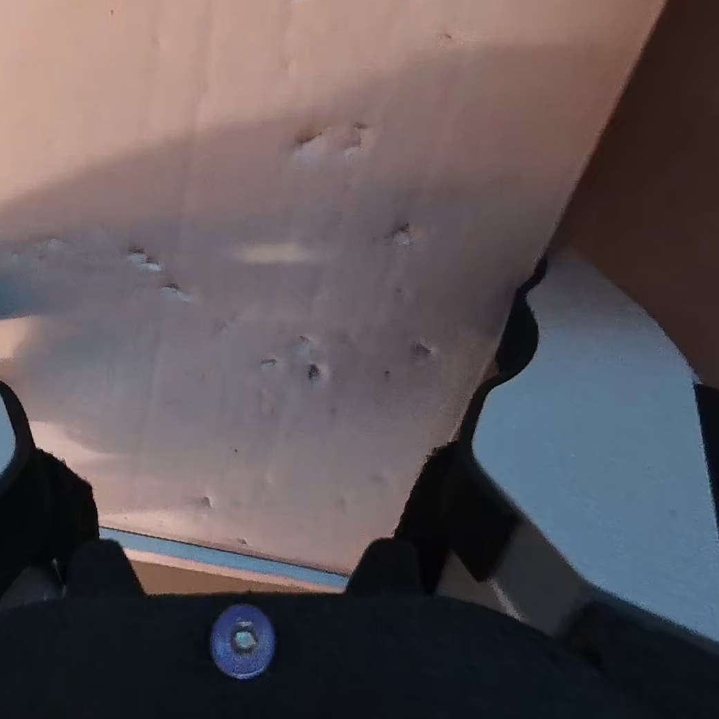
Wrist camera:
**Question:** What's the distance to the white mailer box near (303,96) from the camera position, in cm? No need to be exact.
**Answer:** 8cm

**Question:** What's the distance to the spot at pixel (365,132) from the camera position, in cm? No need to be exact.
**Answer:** 9cm

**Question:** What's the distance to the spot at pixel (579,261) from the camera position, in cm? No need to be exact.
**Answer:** 11cm

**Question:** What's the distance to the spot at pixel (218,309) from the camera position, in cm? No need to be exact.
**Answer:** 11cm

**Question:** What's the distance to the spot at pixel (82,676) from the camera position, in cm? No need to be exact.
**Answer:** 5cm

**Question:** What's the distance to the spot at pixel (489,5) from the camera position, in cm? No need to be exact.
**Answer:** 8cm

